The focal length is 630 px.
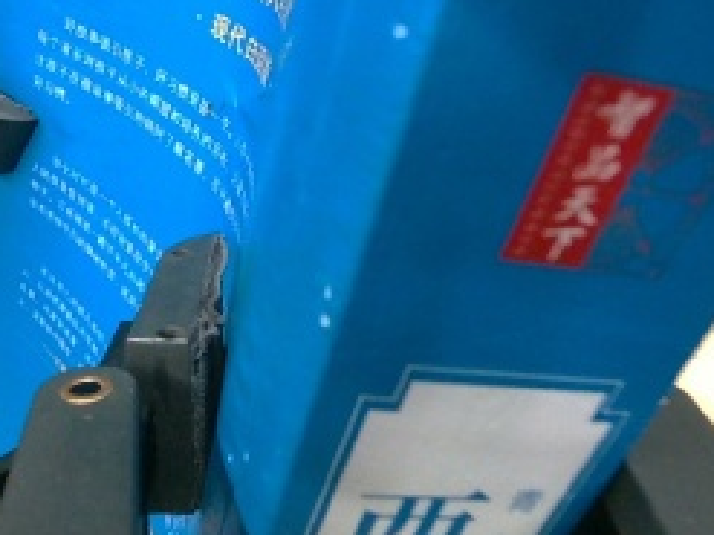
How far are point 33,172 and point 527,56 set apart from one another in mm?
160

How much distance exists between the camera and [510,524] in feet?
0.213

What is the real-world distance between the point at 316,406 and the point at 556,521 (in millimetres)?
30

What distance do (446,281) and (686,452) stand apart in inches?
1.46

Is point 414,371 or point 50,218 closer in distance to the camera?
point 414,371

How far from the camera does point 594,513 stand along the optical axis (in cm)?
6.8

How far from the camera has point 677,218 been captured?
0.047m

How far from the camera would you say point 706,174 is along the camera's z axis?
4.5 cm

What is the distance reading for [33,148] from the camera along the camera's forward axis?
158 millimetres

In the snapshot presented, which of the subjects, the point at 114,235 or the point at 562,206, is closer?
the point at 562,206

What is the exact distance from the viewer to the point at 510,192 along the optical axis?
4.3 cm

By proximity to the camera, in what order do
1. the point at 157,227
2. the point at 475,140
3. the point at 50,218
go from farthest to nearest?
1. the point at 50,218
2. the point at 157,227
3. the point at 475,140

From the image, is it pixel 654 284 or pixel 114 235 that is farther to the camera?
pixel 114 235

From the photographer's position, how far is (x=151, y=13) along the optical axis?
0.118m

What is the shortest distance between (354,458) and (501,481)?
0.048 feet

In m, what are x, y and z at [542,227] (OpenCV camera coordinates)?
(0.012, -0.003, 0.045)

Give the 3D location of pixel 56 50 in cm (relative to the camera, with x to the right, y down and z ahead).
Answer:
(-7.3, -5.3, 14.3)

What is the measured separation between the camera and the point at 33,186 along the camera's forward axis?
16.5cm

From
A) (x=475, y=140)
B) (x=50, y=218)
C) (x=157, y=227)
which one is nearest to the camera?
(x=475, y=140)

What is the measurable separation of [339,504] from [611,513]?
0.026 m

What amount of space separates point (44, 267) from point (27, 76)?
0.055 metres

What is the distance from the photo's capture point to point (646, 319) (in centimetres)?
5.2

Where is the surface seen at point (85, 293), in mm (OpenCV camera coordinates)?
(-74, 7, 163)
